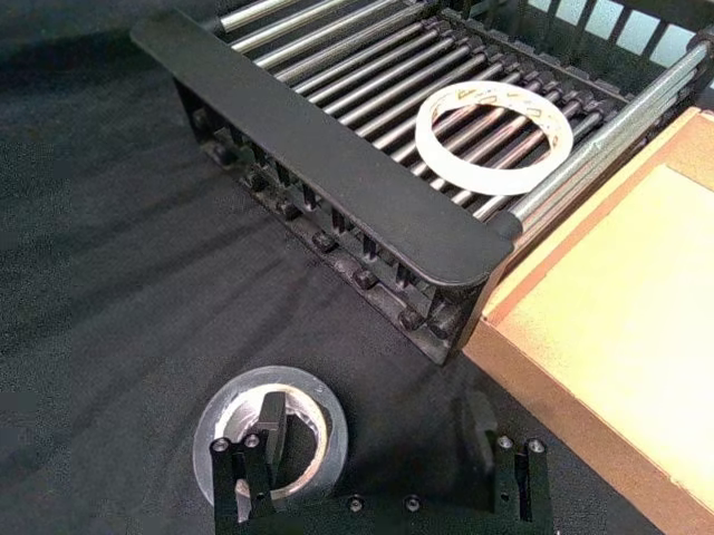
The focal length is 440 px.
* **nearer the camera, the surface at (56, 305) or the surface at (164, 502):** the surface at (164, 502)
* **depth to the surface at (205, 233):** 10.1 inches
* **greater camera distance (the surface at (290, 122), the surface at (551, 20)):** the surface at (551, 20)
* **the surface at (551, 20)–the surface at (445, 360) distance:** 10.0 inches
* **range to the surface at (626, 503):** 6.9 inches
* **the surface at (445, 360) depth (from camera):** 8.0 inches
